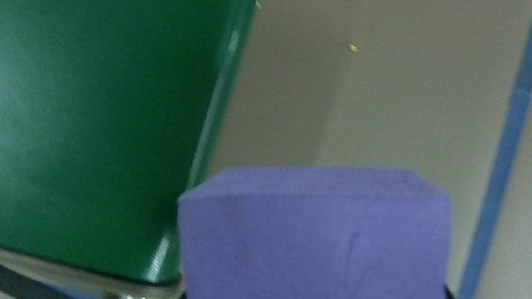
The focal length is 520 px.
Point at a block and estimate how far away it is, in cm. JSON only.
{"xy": [317, 262], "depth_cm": 11.0}
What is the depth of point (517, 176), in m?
0.27
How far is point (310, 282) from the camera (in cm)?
11.0
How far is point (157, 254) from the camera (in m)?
0.20
